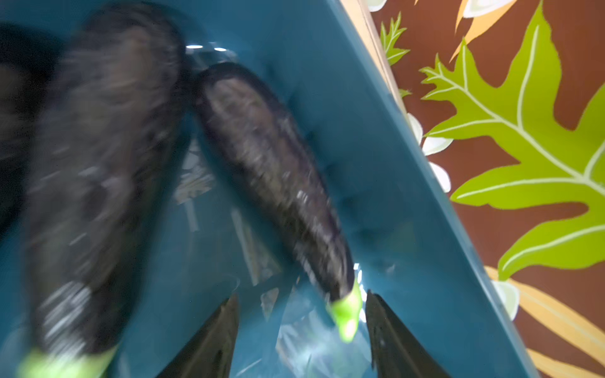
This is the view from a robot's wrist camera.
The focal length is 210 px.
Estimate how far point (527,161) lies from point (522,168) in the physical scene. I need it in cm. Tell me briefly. Estimated: 0.7 cm.
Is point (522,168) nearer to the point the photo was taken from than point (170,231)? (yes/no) No.
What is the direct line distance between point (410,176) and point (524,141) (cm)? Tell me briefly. Close to 18.1 cm.
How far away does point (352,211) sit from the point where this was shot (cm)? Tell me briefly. 13.4 cm or so.
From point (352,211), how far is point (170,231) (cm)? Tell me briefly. About 10.3 cm, straight-line.
